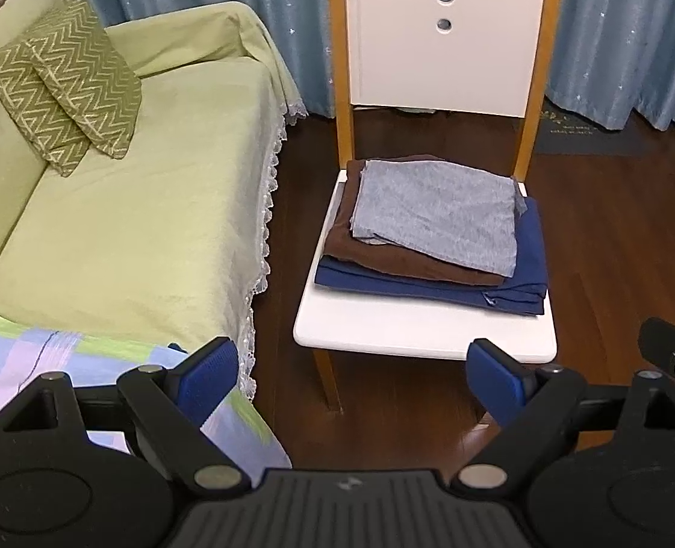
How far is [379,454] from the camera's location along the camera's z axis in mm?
968

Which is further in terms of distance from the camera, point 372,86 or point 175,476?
point 372,86

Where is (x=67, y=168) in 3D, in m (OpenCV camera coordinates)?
(-0.684, -0.252, 0.957)

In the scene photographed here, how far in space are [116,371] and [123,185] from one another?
1.614 ft

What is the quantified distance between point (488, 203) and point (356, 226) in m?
0.21

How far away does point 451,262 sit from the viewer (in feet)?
2.00

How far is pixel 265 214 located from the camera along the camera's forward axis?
1.15m

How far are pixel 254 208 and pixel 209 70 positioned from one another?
48.9 cm

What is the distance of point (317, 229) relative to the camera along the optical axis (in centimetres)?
136.1

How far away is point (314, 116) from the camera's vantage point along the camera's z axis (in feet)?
5.49

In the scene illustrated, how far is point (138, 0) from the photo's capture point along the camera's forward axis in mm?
1195

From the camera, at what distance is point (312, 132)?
1634 mm

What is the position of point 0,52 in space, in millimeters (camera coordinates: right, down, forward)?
(-781, -481, 705)

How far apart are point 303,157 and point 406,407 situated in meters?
0.95

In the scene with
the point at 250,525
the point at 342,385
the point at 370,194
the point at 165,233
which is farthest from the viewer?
the point at 342,385

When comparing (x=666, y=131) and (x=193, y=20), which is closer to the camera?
(x=193, y=20)

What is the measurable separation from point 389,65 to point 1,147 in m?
0.89

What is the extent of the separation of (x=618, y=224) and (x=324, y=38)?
119.3cm

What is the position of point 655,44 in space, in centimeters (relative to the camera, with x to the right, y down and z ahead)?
(122.5, -85.7, 122.3)

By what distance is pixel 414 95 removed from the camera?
755mm

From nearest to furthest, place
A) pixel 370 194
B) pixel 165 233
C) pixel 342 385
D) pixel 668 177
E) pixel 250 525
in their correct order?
pixel 250 525
pixel 370 194
pixel 165 233
pixel 342 385
pixel 668 177

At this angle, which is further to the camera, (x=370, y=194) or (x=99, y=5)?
(x=99, y=5)

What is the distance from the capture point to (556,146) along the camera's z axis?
1.53 meters
